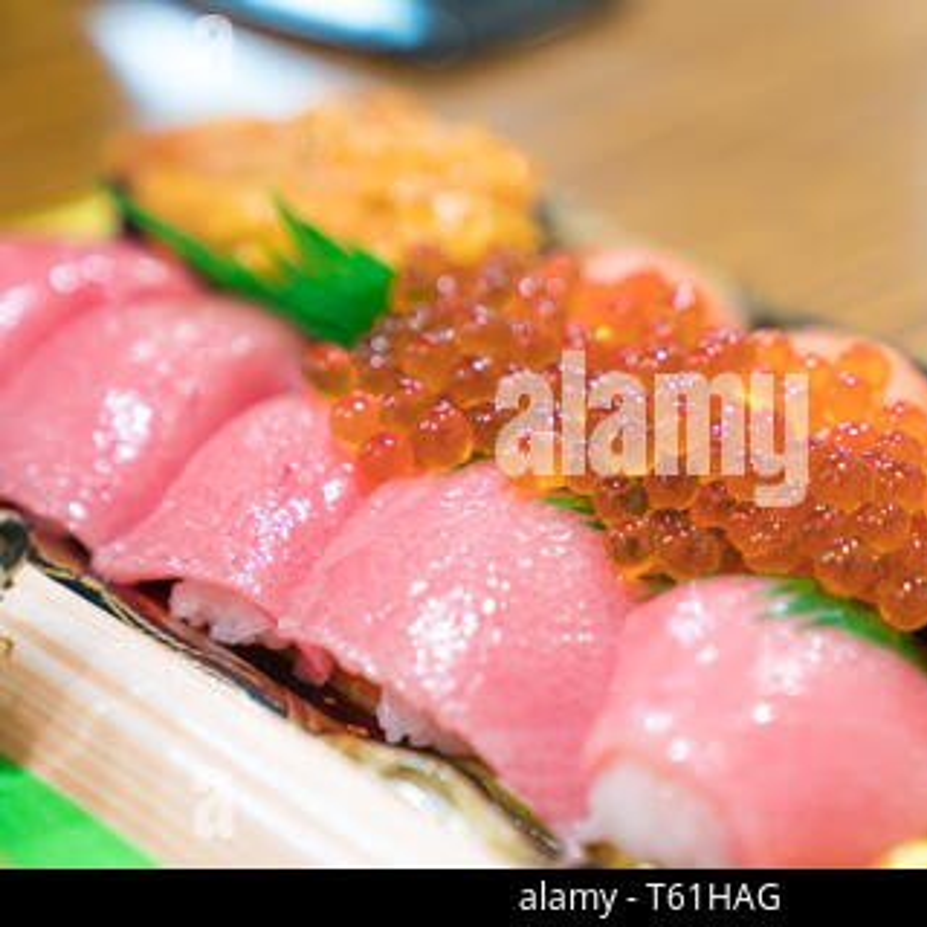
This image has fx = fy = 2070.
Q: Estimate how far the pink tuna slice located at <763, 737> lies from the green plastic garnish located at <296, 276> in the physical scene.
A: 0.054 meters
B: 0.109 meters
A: B
